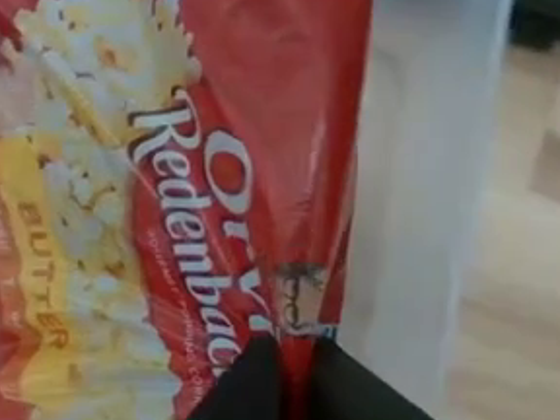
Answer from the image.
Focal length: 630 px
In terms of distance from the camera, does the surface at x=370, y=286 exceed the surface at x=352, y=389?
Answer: yes
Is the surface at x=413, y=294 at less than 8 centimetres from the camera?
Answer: no
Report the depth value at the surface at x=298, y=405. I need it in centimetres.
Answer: I'd say 8.9 centimetres.
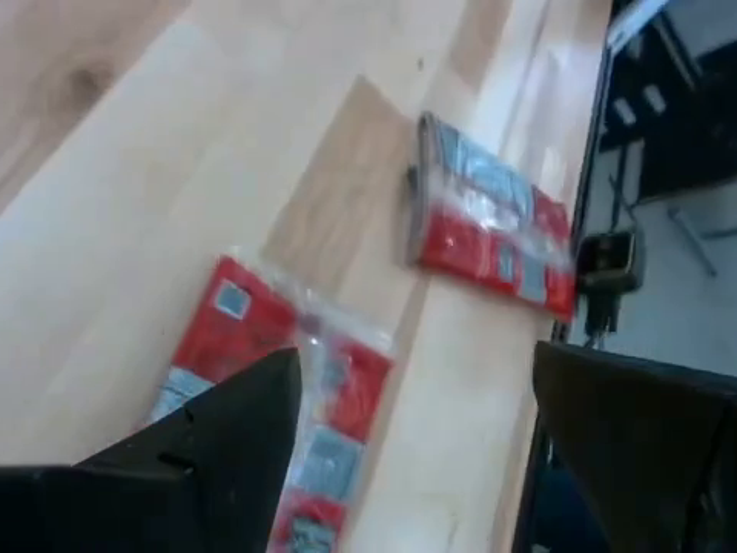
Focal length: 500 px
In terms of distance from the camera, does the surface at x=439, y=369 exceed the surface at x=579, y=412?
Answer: yes
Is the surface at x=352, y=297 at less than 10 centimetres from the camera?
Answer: no
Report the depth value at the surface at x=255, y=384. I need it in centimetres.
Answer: I'd say 8.5 centimetres.
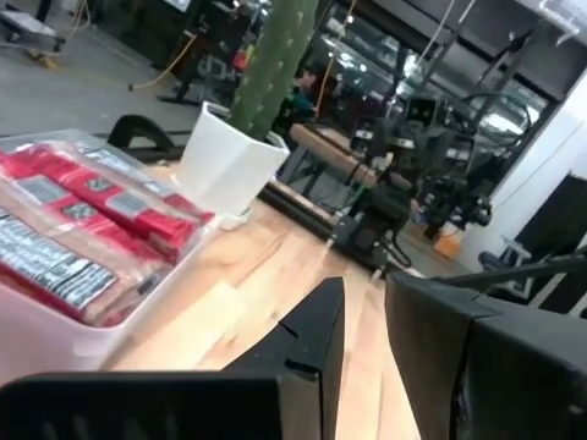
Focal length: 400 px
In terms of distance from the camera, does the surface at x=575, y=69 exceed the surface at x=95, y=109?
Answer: yes
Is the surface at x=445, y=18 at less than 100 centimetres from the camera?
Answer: no
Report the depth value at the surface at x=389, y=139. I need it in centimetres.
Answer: I'd say 62.4 centimetres.
